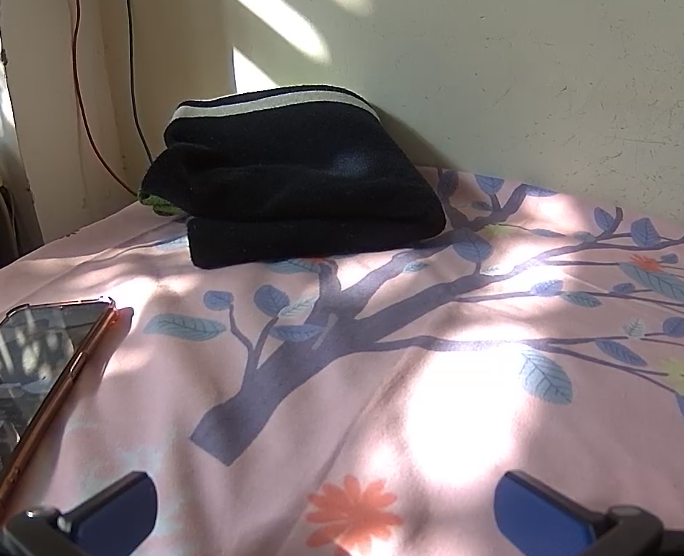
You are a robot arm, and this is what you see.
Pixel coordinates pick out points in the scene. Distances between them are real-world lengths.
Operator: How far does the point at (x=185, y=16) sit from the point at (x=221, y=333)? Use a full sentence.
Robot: From the point at (x=221, y=333) to the point at (x=185, y=16) it is 16.8 inches.
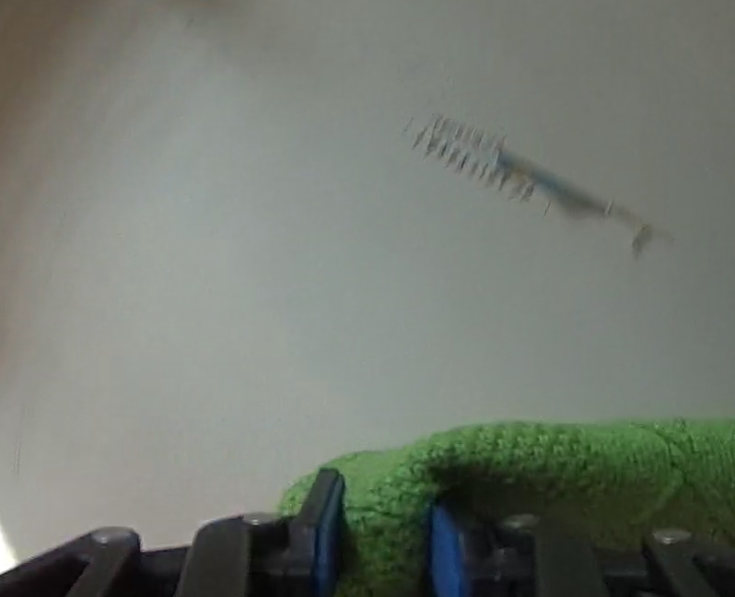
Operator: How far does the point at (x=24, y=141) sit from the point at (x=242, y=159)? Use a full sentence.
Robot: From the point at (x=242, y=159) to the point at (x=24, y=141) it is 8.5 inches.
